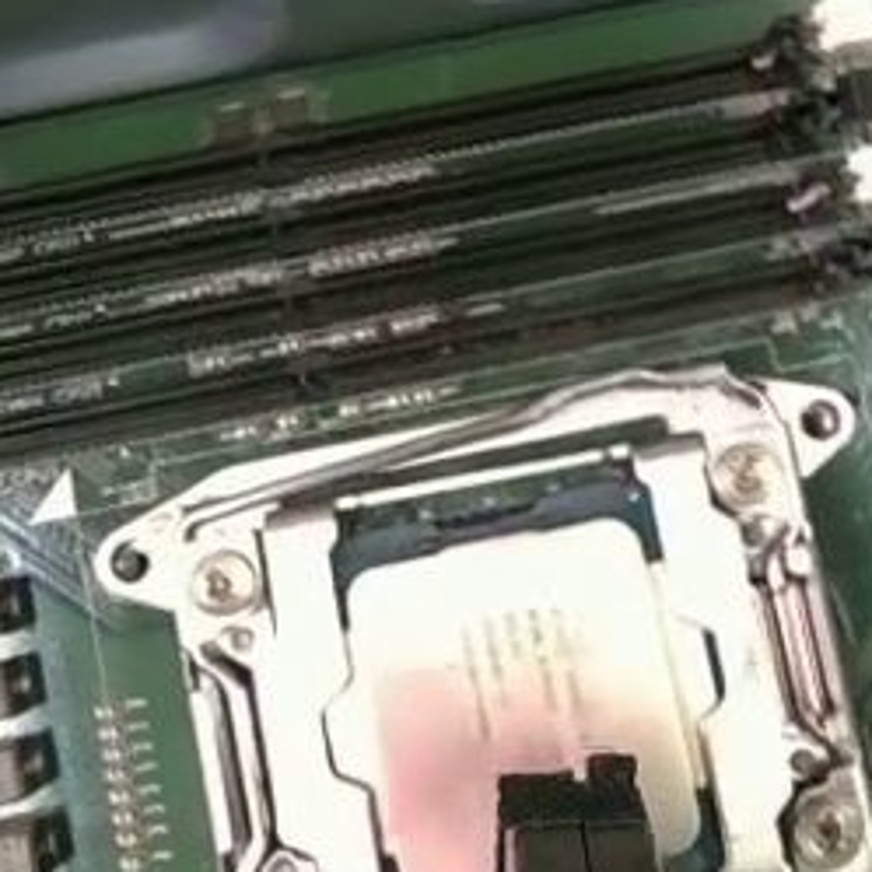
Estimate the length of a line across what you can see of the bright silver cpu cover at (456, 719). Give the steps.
Real size ≈ 8.2 cm
Edge pixels: (206, 778), (830, 631)
Size in pixels = √((830 - 206)² + (778 - 631)²) = 641 px
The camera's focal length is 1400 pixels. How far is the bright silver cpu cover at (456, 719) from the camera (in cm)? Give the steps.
Depth = focal length × real size / size in pixels = 1400 × 8.2 / 641 = 17.9 cm
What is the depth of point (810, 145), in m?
0.188
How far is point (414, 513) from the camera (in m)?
0.184
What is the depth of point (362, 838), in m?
0.174
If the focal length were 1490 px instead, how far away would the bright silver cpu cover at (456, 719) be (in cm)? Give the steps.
Depth = focal length × real size / size in pixels = 1490 × 8.2 / 641 = 19.1 cm
